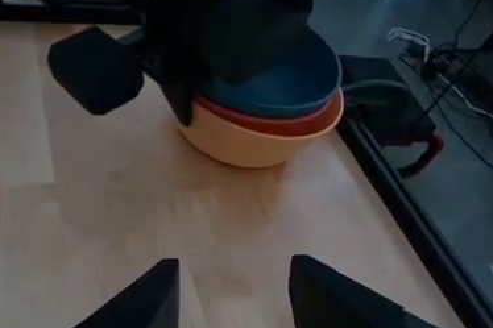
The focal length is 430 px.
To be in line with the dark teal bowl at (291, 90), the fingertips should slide 0.08 m right.
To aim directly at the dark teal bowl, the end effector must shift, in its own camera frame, up.
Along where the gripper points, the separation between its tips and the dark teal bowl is 0.32 m.
